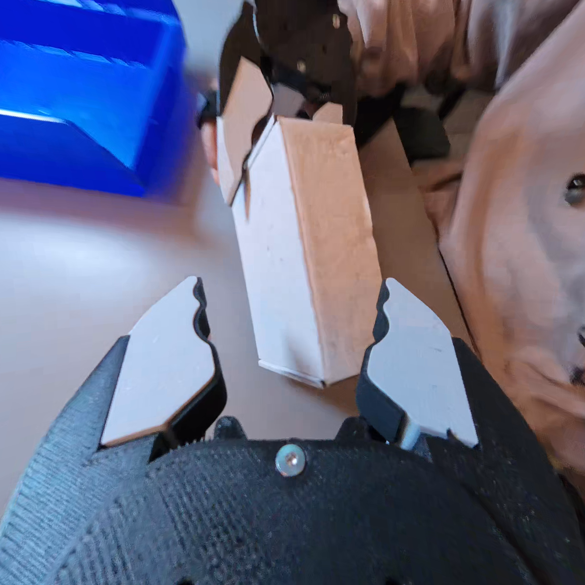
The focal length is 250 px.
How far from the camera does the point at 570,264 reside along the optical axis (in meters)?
0.204

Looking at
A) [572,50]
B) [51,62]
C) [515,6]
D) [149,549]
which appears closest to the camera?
[149,549]

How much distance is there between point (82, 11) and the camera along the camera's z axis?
0.872 feet

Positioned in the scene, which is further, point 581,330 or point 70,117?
point 70,117

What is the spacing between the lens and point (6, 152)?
213mm

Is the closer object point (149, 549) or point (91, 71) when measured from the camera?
point (149, 549)

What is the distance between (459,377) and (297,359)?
9.5 cm

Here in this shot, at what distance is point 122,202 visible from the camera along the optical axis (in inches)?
10.53

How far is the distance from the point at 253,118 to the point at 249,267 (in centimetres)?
10.6

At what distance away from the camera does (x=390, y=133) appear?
0.324 metres

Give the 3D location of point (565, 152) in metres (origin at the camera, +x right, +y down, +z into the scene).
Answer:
(0.226, -0.116, 0.204)

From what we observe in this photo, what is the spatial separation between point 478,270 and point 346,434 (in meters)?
0.284

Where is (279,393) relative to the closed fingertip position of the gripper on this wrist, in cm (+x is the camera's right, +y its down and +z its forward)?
(-1.2, 10.5, 8.8)

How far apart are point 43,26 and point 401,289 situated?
48.6 centimetres

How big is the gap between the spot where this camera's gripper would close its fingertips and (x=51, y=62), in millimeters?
434

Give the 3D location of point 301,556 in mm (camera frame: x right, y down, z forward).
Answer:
(1, 41, 38)

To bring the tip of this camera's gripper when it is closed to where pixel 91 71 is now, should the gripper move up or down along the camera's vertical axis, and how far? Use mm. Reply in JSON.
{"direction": "up", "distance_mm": 265}

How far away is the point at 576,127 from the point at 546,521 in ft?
0.964

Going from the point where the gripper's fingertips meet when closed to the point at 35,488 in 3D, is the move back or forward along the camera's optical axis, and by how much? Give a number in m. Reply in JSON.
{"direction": "back", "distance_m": 0.096}

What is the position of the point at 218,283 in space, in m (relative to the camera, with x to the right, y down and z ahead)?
(-0.077, -0.010, 0.255)

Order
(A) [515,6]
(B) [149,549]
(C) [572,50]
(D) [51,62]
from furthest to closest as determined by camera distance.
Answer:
(D) [51,62] > (A) [515,6] > (C) [572,50] > (B) [149,549]

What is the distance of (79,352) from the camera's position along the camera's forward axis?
0.227m

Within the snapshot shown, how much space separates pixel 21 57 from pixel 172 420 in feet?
1.641

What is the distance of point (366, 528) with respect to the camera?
4.1 cm

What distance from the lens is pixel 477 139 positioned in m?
0.255

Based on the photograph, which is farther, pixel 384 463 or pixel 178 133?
pixel 178 133

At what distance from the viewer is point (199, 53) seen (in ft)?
1.075
